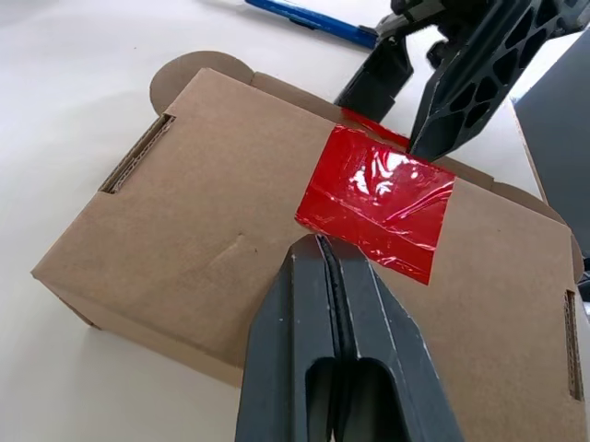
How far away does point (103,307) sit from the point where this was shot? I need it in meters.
0.083 meters.
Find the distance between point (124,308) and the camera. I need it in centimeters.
8.3 centimeters.
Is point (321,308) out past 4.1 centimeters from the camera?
Yes.
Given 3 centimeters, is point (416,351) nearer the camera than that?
No.
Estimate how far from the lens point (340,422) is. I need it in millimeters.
63 millimeters.
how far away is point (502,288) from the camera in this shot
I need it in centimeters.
10.8 centimeters.
